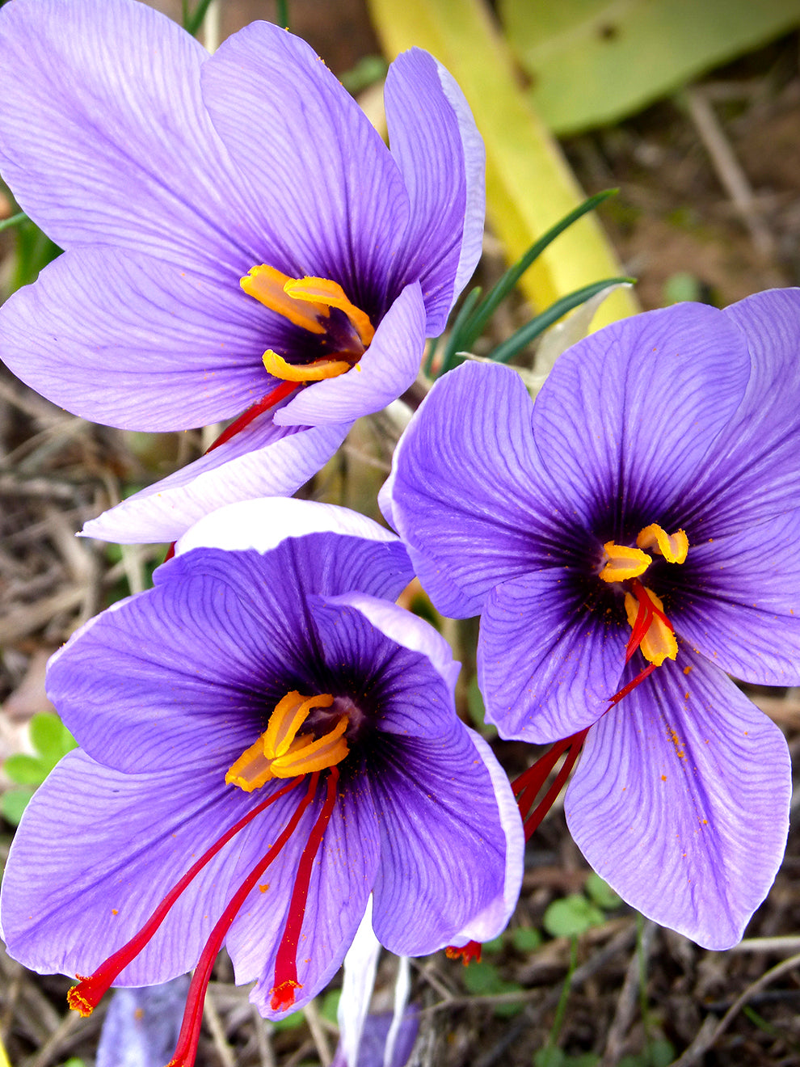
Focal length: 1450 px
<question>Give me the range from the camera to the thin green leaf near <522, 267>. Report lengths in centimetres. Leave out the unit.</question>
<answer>17.2</answer>
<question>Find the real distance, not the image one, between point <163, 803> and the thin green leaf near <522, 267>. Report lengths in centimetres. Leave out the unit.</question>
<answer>7.5</answer>
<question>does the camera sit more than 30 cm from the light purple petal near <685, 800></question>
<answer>No.</answer>
